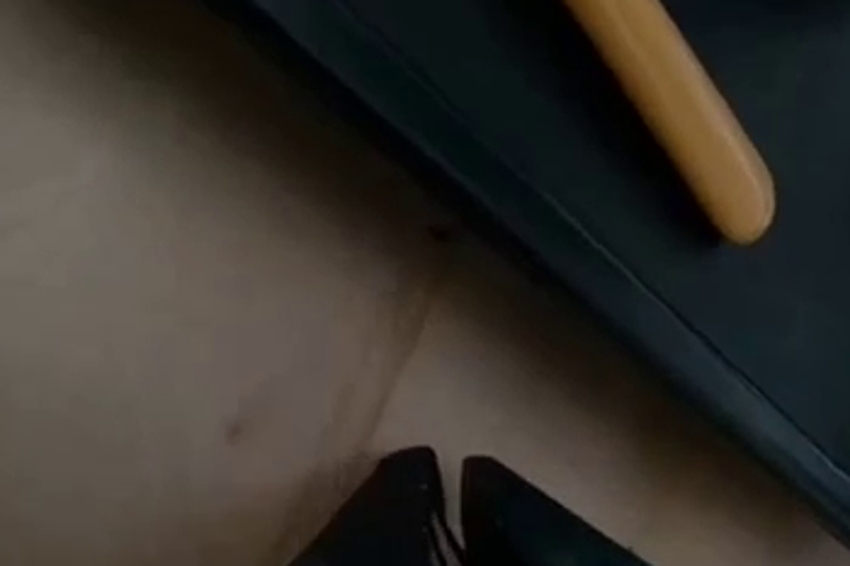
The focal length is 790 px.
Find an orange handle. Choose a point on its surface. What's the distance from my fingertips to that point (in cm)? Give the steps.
Where the fingertips would meet: pixel (447, 497), depth ≈ 11.0 cm
Orange handle: pixel (686, 86), depth ≈ 12.8 cm
Forward = object depth - fingertip depth = 12.8 - 11.0 = 1.8 cm
Right of the fingertips ≈ 4.1 cm
Down from the fingertips ≈ -6.4 cm
Straight-line distance = √(forward² + right² + down²) = √(1.8² + 4.1² + (-6.4)²) = 7.8 cm
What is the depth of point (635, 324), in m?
0.109
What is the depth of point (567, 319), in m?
0.126
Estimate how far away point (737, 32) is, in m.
0.154
